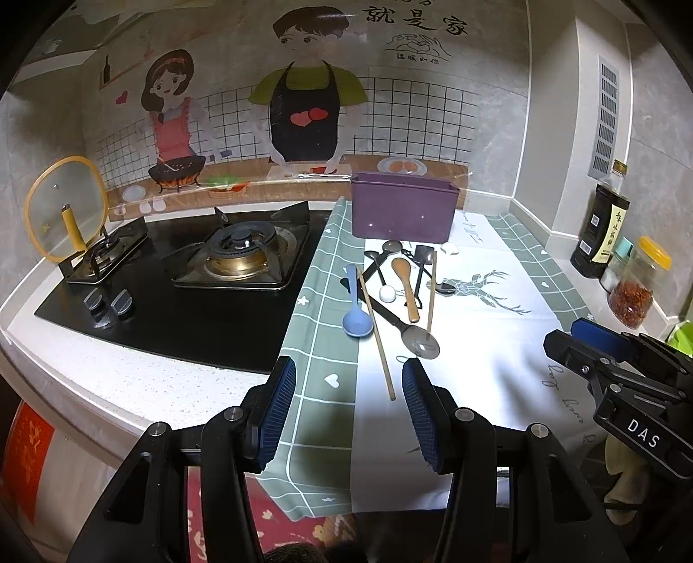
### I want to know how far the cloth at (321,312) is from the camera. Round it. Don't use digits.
Twelve inches.

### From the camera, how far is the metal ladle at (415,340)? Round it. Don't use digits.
Eleven inches.

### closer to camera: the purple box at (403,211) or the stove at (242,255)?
The stove.

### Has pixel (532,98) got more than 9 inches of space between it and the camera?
Yep.

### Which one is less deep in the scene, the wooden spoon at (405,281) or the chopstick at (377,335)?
The chopstick.

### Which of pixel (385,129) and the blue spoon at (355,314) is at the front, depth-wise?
The blue spoon at (355,314).

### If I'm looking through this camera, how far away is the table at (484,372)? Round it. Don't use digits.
Ten inches.

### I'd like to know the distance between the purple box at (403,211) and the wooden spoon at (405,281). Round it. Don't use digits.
Five inches.

